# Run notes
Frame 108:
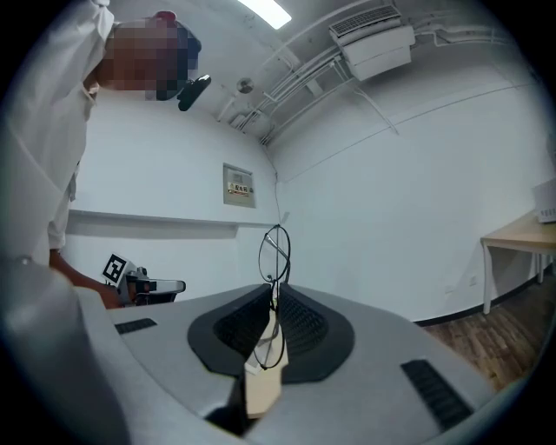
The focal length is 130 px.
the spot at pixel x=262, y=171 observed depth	200cm.
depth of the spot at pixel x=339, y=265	140cm.
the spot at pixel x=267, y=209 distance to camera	180cm.
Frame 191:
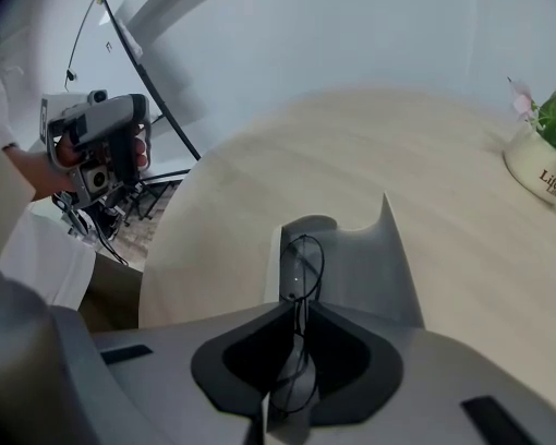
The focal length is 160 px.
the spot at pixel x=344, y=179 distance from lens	19cm.
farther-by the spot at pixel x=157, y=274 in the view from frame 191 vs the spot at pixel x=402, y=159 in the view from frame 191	3cm.
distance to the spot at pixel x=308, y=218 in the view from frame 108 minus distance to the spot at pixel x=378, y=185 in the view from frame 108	56cm.
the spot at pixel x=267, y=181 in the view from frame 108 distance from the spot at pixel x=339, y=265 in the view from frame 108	156cm.
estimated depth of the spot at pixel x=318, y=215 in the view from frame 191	16cm.
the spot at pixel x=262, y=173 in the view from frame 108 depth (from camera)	197cm.
